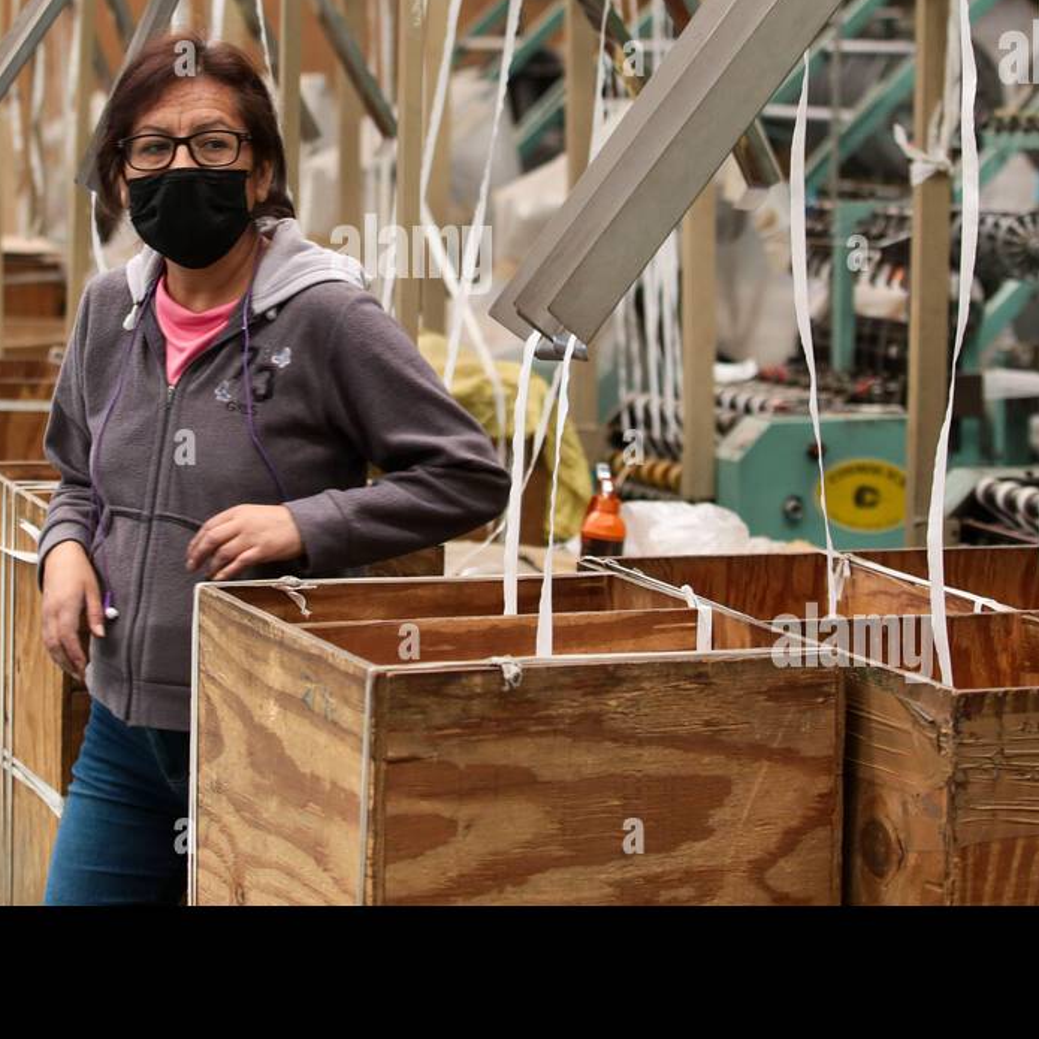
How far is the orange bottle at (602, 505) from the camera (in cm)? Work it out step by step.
Endpoints: (603, 463), (603, 557)
True size ≈ 16.0 cm
Size in the image = 557 - 463 = 94 px
Focal length ≈ 2430 px
Depth = focal length × true size / size in the image = 2430 × 16.0 / 94 = 413.6 cm
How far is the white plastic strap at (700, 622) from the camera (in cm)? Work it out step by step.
Endpoints: (687, 584), (706, 652)
True size ≈ 7.5 cm
Size in the image = √((706 - 687)² + (652 - 584)²) = 71 px
Depth = focal length × true size / size in the image = 2430 × 7.5 / 71 = 256.7 cm
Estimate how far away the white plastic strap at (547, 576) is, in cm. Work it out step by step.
Endpoints: (568, 338), (543, 659)
True size ≈ 31.9 cm
Size in the image = √((568 - 543)² + (659 - 338)²) = 322 px
Depth = focal length × true size / size in the image = 2430 × 31.9 / 322 = 240.7 cm
